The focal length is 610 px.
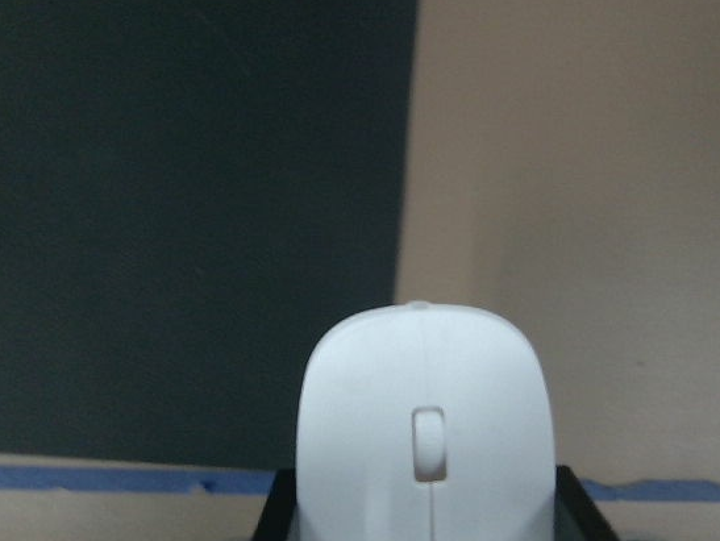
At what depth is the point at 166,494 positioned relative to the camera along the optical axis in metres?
0.236

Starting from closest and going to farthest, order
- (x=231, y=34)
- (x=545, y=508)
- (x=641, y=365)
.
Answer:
(x=545, y=508) < (x=231, y=34) < (x=641, y=365)

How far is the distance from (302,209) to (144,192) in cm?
5.7

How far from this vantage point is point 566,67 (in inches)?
8.94

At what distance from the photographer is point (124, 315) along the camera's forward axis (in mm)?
227

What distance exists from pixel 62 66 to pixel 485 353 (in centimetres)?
18.1

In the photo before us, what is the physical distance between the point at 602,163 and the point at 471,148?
5.2 cm

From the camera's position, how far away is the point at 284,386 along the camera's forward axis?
9.12 inches

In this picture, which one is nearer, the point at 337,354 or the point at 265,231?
the point at 337,354

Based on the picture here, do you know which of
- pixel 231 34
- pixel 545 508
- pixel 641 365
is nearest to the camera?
pixel 545 508

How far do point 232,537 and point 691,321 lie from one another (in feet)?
0.661

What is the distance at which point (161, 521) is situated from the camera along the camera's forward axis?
237 mm

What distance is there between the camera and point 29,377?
0.229 meters

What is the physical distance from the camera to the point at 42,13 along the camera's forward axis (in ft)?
0.711

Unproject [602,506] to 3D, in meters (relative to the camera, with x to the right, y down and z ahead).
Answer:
(0.100, 0.097, 0.246)

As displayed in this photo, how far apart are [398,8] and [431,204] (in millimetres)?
72

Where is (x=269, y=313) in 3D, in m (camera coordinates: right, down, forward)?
(-0.034, 0.016, 0.228)

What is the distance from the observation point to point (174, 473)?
235 millimetres

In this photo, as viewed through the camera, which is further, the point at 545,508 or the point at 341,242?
the point at 341,242

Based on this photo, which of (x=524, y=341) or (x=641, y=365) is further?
(x=641, y=365)

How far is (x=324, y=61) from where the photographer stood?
0.728 feet

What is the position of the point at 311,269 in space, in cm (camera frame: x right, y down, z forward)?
(-1.8, 0.0, 22.8)

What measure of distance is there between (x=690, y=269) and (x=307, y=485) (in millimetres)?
183
